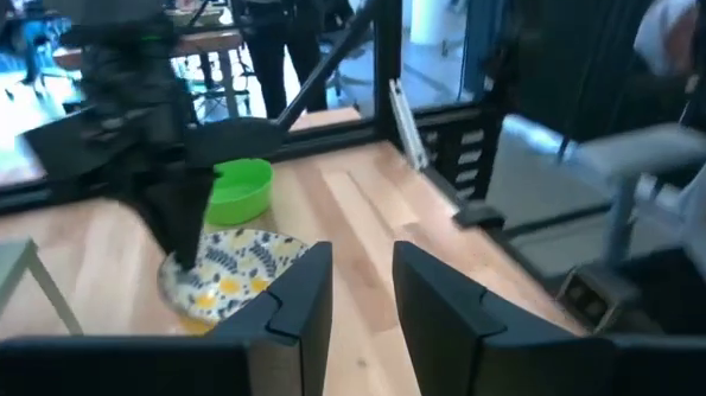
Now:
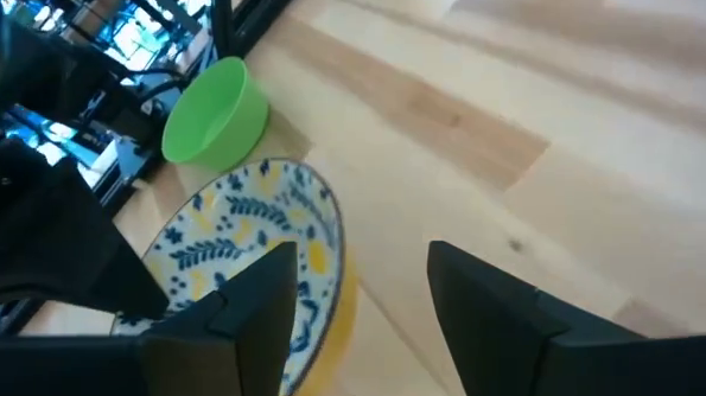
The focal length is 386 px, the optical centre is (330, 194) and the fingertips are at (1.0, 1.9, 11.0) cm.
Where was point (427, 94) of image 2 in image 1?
[366, 262]
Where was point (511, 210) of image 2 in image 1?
[372, 344]
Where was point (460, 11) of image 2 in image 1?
[406, 231]
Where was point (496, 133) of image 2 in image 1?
[387, 304]
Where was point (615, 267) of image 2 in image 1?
out of view
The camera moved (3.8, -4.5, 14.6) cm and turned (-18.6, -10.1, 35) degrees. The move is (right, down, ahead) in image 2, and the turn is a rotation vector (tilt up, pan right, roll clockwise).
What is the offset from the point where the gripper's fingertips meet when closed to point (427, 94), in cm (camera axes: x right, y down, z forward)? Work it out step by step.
In image 1: (366, 262)
Lens distortion: small
Corrected for the turn = (366, 262) rotated by (18.6, 10.1, -35) degrees = (429, 87)
Parallax in y = 87 - 94 = -7 px, too small to triangulate
Depth ~ 27.6 cm
Right of the camera = (x - centre x) * depth / focal length = (427 - 330) * 27.6 / 386 = 6.9 cm
Down from the camera = (y - centre y) * depth / focal length = (94 - 194) * 27.6 / 386 = -7.2 cm
From the fingertips = (right, down, depth) - fingertips = (6.9, -7.2, 27.6) - (1.0, 1.9, 11.0) = (5.9, -9.1, 16.6) cm
Between the fingers? no
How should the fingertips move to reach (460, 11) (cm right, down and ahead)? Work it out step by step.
In image 1: (406, 231)
Lens distortion: small
Corrected for the turn = (406, 231) rotated by (18.6, 10.1, -35) degrees = (450, 32)
Parallax in y = 32 - 11 = 21 px
Pixels from centre = 32 - 194 = -162 px
Depth = (focal length * move down - pixels from centre * move ahead) / parallax = (386 * (-4.5) - (-162) * 14.6) / 21 = (-1737 - (-2365.2)) / 21 = 628.2 / 21 = 29.9 cm
Right of the camera ~ 10.3 cm
Down from the camera ~ -14.4 cm
From the fingertips = (right, down, depth) - fingertips = (10.3, -14.4, 29.9) - (1.0, 1.9, 11.0) = (9.3, -16.3, 18.9) cm
Between the fingers? no
